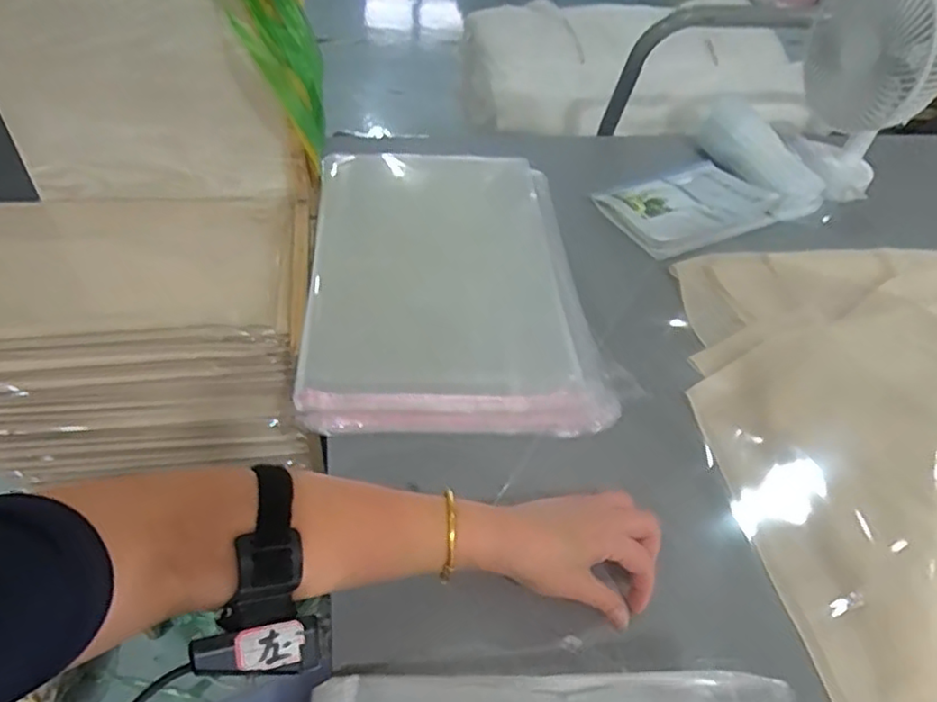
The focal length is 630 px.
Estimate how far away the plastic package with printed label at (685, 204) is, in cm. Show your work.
Opposite edges: (591, 196), (778, 220)
Real span ≈ 24.9 cm
Span in the image = √((778 − 591)² + (220 − 196)²) = 189 px
Distance = focal length × real span / span in the image = 630 × 24.9 / 189 = 83.0 cm
